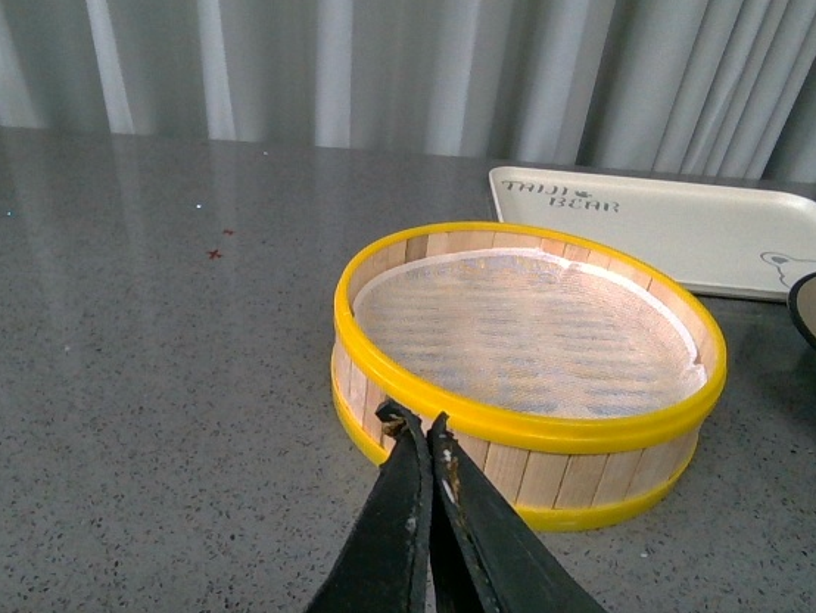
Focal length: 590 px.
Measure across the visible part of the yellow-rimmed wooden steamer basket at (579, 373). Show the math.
Actual span ≈ 19.9 cm
Opposite edges: (337, 291), (698, 439)
Apparent span = √((698 - 337)² + (439 - 291)²) = 390 px
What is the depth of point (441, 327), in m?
0.373
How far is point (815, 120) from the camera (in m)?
0.738
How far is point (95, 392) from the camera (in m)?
0.344
